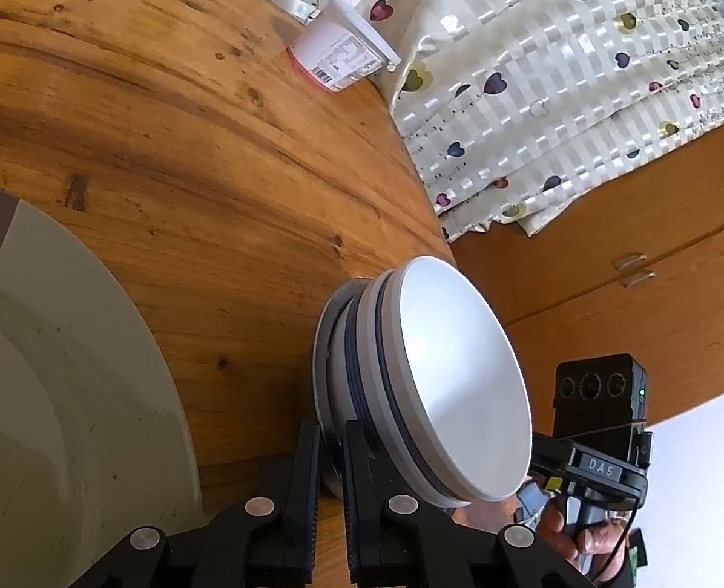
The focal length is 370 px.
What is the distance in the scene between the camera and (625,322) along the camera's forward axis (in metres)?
0.81

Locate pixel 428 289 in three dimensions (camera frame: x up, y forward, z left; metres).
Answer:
(0.002, 0.166, -0.030)

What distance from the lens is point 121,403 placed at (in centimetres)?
7.6

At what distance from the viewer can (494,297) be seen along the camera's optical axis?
3.468ft

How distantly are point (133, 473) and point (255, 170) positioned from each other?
18.9 cm

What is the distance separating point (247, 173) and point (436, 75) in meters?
0.62

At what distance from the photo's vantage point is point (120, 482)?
0.07m

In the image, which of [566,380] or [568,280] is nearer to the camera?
[566,380]

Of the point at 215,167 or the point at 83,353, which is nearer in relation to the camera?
the point at 83,353

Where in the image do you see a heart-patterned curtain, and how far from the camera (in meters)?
(574, 66), 0.675 meters

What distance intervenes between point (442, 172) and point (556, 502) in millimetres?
924

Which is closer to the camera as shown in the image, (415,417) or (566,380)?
(415,417)

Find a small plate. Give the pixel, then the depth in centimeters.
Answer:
(325, 356), 13.7 centimeters

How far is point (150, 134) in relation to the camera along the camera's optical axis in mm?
157

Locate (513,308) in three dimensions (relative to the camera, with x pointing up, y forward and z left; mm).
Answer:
(-34, 1018, -441)

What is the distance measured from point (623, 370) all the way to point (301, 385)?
23.4cm

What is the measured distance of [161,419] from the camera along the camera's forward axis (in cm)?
8.2

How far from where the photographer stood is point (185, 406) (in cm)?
12.1

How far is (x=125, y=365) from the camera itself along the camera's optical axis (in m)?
0.08
